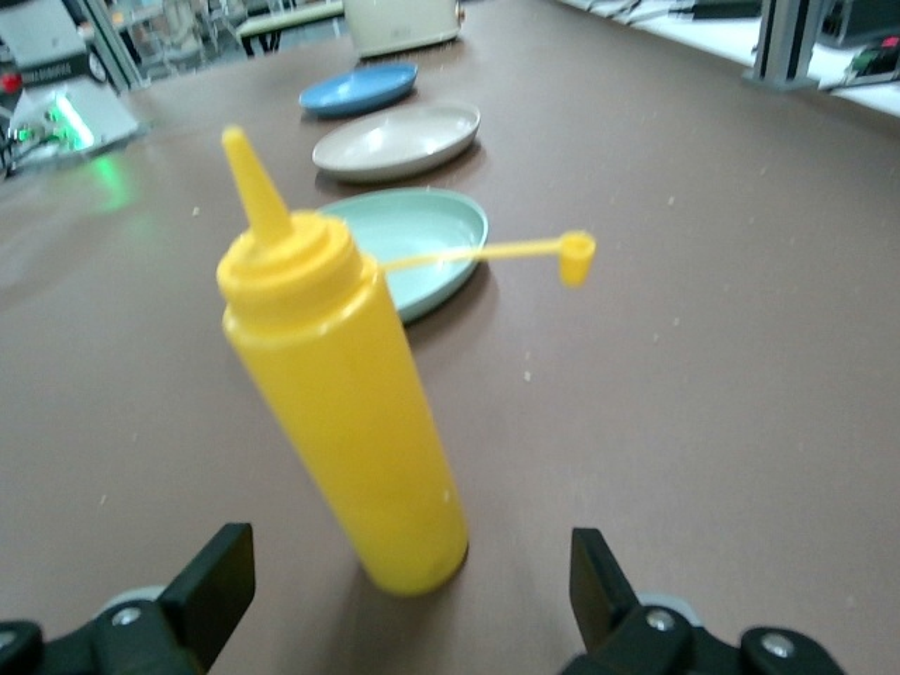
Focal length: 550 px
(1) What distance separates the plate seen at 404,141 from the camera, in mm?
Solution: The plate seen at 404,141 sits about 647 mm away.
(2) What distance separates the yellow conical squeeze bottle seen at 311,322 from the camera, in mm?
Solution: The yellow conical squeeze bottle seen at 311,322 sits about 139 mm away.
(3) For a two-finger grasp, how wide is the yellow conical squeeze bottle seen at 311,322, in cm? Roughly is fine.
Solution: About 4 cm, judging by the image.
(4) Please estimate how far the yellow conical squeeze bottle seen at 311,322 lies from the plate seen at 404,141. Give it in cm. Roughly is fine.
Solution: Roughly 56 cm.
